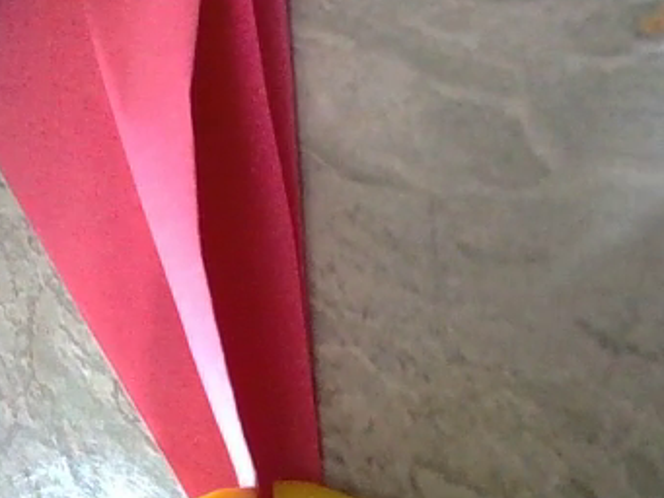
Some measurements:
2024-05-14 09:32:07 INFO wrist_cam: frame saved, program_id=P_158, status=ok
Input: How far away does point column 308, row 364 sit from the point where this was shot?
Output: The picture puts point column 308, row 364 at a depth of 8.9 centimeters.
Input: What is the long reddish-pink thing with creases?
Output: It looks like a folded piece of paper or fabric.
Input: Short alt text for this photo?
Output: Folded material on a stone-patterned surface
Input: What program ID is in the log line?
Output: P_158
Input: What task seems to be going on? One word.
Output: Folding
